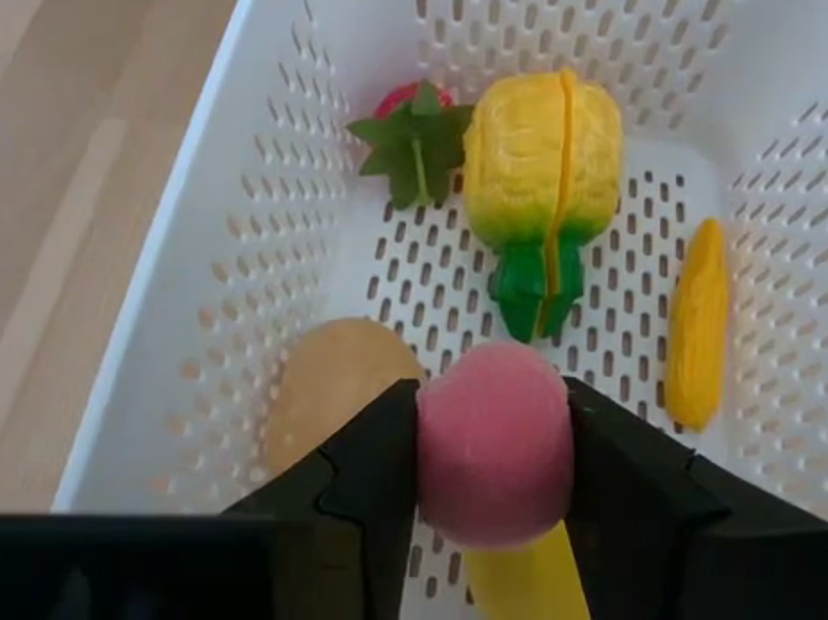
If a robot mixed up left and right and fetched what it thought was the left one of the yellow pineapple and the yellow ear in this image, which would it bring, the yellow ear or the yellow pineapple?
the yellow ear

If this photo were flipped left to right, would the green leaf appear to the right or left of the yellow ear?
right

Suppose you tipped the photo onto its side so its top edge faced right. Which of the yellow pineapple or the yellow ear would sit nearer the right edge?
the yellow pineapple

Which is nearer the left edge of the frame, the yellow pineapple or the green leaf?
the green leaf

Rotating the picture 90 degrees counterclockwise, which would sit farther left, the yellow ear or the green leaf?
the green leaf

